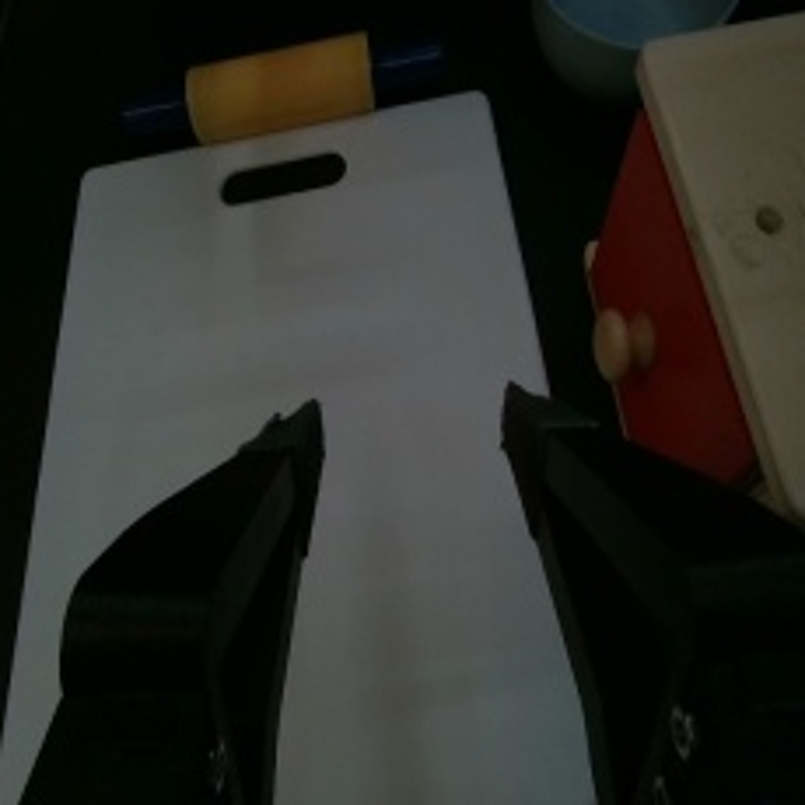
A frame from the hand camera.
Input: What's the depth to the yellow cylinder (inches)? Leave out the unit.
Output: 12.7
Input: Longest visible extent of the yellow cylinder (inches)? Leave out the unit.
Output: 4.2
